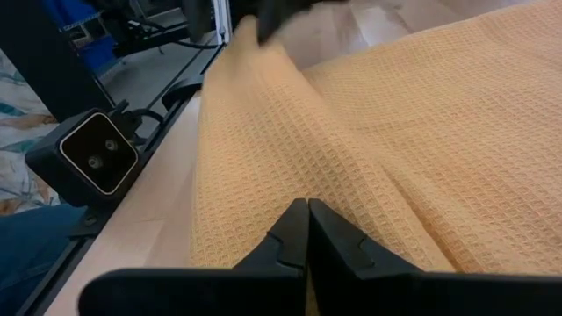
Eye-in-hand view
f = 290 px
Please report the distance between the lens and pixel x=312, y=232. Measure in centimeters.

Roughly 8.6 centimeters.

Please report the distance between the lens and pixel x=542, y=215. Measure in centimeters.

Roughly 10.6 centimeters.

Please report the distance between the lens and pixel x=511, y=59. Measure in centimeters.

Roughly 18.8 centimeters.

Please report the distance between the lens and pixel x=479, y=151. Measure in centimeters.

Roughly 13.8 centimeters.

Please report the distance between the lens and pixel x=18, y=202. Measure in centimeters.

Roughly 160.1 centimeters.

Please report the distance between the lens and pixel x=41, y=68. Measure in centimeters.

Roughly 166.9 centimeters.

